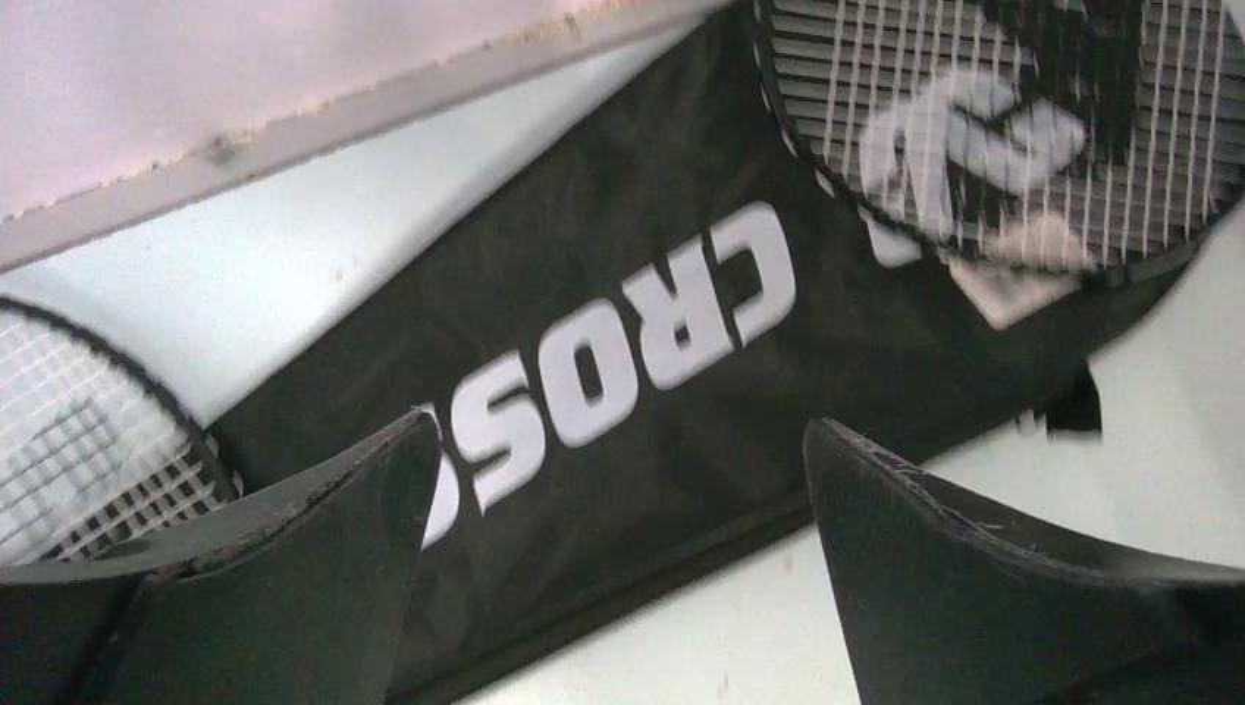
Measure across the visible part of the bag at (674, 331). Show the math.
Actual size ≈ 19.8 cm
Edges: (549, 151), (807, 522)
Size in the image = √((807 − 549)² + (522 − 151)²) = 452 px
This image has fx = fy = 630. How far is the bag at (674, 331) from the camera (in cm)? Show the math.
Depth = focal length × actual size ÷ size in the image = 630 × 19.8 ÷ 452 = 27.6 cm
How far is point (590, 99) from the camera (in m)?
0.289
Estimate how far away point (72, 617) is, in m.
0.051
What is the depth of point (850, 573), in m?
0.118
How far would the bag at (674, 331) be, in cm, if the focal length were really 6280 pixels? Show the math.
Depth = focal length × actual size ÷ size in the image = 6280 × 19.8 ÷ 452 = 275.1 cm
